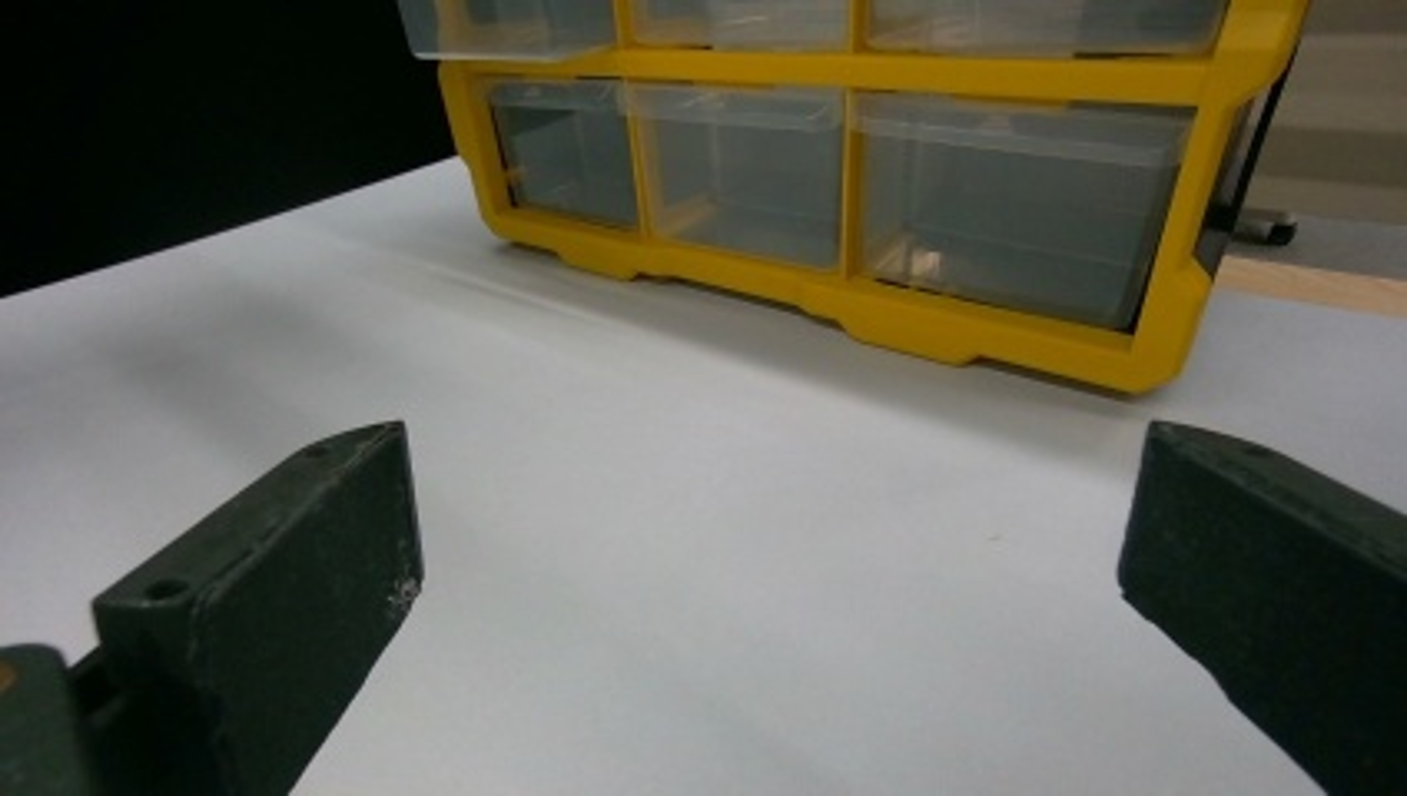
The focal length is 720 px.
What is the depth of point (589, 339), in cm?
35.4
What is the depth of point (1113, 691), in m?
0.174
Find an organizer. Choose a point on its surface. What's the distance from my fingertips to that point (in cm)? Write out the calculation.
Where the fingertips would meet: pixel (758, 440), depth ≈ 11.2 cm
Organizer: pixel (940, 170), depth ≈ 28.3 cm
Forward = object depth − fingertip depth = 28.3 − 11.2 = 17.1 cm
Right of the fingertips ≈ 8.5 cm
Down from the fingertips ≈ -9.6 cm
Distance = √(forward² + right² + down²) = √(17.1² + 8.5² + (-9.6)²) = 21.4 cm
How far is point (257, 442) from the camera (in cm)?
30.5
